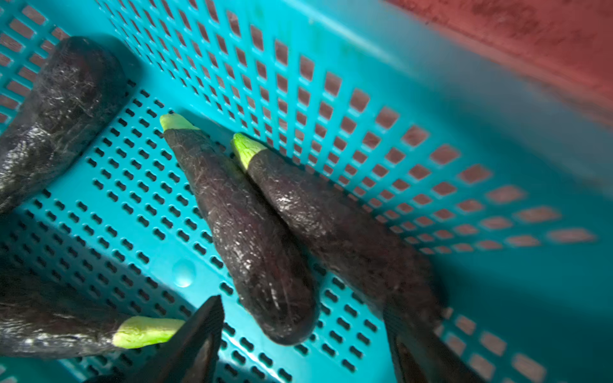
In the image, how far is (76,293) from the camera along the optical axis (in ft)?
0.459

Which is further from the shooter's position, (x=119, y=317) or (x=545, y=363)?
(x=119, y=317)

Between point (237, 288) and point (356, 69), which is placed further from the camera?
point (237, 288)

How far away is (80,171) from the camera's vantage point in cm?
16.4

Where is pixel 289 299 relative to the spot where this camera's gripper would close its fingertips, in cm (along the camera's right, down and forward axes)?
(-0.8, 0.6, 2.1)

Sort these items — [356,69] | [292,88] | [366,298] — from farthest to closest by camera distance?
1. [366,298]
2. [292,88]
3. [356,69]

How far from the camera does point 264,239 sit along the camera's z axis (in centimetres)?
12.1

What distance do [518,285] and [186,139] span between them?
0.186 meters

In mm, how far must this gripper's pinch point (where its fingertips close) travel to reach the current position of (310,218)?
43

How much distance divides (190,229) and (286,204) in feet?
0.262

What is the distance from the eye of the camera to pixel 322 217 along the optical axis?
0.388 ft

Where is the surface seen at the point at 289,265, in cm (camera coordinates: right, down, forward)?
(-0.7, 4.1, 12.1)

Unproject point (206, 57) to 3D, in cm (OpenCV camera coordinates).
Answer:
(-4.9, -6.2, 11.0)

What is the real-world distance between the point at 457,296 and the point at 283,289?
3.71 inches

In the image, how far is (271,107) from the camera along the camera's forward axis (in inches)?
4.32

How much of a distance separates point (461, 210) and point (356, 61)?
0.065 m

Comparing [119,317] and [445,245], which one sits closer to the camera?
[445,245]

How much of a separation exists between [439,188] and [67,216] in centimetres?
24.0

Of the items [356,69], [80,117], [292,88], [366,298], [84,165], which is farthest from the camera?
[84,165]

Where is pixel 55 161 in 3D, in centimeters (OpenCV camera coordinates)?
(-16.8, -1.7, 14.6)

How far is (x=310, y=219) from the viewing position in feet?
0.391

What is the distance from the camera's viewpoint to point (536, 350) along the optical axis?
0.268 feet

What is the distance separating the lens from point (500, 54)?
0.573 feet

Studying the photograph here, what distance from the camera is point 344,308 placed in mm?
144

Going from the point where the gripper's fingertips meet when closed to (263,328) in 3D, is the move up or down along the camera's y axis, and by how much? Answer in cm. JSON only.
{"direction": "down", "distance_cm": 2.1}

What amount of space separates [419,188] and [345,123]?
3.9 cm

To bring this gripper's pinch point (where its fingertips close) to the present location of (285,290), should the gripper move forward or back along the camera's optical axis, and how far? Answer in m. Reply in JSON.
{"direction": "forward", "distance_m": 0.021}
